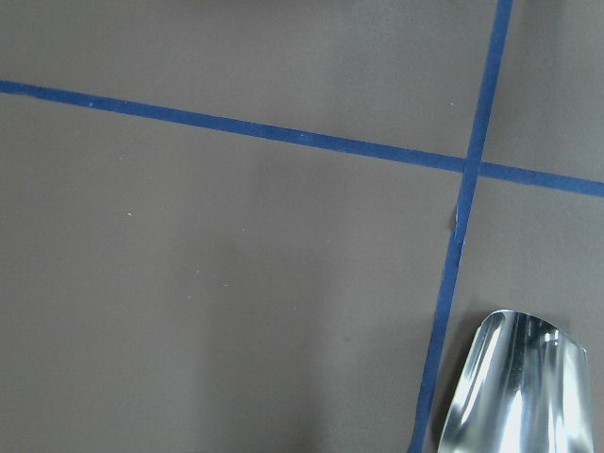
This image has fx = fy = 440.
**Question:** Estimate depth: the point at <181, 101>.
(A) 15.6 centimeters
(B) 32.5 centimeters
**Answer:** (B)

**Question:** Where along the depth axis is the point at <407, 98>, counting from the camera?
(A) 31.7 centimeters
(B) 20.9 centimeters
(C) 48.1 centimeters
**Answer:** (A)

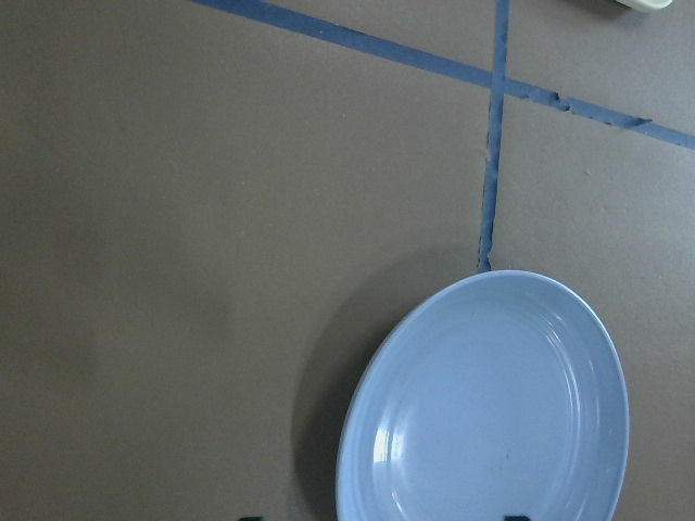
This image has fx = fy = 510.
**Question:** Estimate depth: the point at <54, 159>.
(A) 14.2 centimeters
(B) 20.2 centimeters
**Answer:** (B)

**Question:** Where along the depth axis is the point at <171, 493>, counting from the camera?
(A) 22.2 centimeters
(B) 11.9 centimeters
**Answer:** (A)

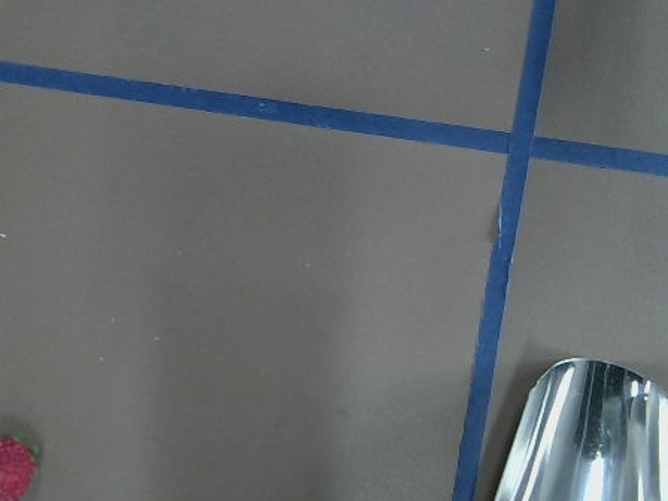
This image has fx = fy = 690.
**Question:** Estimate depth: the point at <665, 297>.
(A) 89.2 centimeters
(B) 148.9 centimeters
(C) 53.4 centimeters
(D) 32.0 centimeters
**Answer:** (D)

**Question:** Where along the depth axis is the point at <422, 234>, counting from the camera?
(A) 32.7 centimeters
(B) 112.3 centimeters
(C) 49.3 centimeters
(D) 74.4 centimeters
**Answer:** (A)

